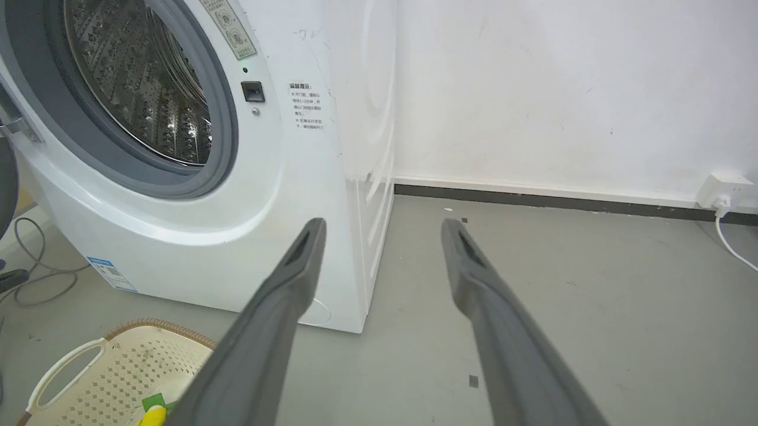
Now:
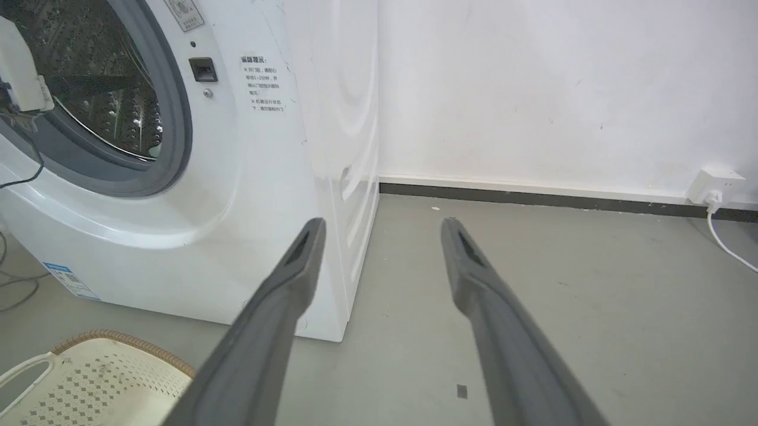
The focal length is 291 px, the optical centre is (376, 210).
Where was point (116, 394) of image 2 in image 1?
[157, 378]
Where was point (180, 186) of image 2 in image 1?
[223, 189]
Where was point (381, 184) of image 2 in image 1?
[396, 186]
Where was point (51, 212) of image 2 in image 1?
[101, 211]
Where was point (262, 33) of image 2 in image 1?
[309, 64]
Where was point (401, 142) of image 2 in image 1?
[415, 146]
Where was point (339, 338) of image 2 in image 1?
[359, 330]
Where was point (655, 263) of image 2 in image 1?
[662, 265]
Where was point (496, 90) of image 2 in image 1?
[509, 97]
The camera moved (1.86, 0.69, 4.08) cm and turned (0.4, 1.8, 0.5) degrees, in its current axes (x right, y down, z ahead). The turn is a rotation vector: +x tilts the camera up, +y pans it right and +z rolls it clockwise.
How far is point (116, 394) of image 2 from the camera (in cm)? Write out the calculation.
In image 1: (157, 378)
Lens distortion: too large to triangulate
Depth by eye ~ 46.7 cm
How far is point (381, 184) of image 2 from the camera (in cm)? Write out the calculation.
In image 1: (396, 186)
Lens distortion: small
With the camera's turn undone = (396, 186) rotated by (-0.4, -1.8, -0.5) degrees = (387, 188)
Parallax in x = 387 - 381 = 6 px, too small to triangulate
Depth by eye ~ 92.0 cm
